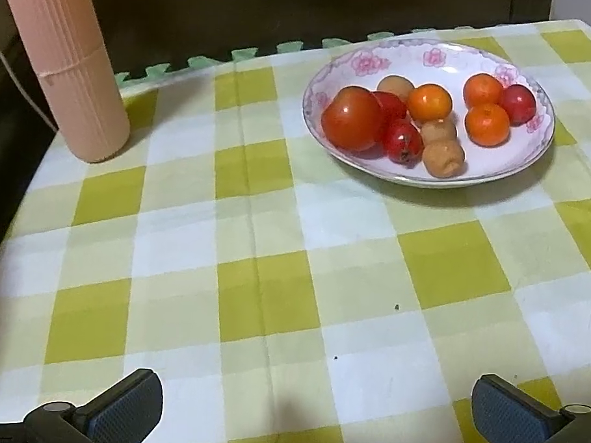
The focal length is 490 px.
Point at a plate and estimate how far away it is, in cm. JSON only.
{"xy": [424, 60], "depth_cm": 38.5}
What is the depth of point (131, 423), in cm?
12.1
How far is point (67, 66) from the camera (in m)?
0.29
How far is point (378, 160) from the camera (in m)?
0.33
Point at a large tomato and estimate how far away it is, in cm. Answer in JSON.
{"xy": [352, 122], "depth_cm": 30.4}
